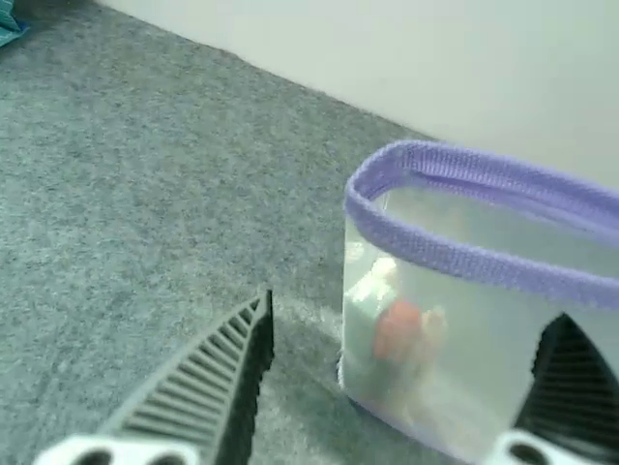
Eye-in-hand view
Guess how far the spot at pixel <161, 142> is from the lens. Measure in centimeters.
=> 36.0 cm
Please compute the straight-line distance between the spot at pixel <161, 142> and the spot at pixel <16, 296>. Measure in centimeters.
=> 15.9 cm
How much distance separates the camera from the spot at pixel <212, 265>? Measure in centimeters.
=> 31.3 cm
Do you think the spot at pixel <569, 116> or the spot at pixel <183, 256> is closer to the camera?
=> the spot at pixel <183, 256>
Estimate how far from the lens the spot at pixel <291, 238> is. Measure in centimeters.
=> 35.0 cm
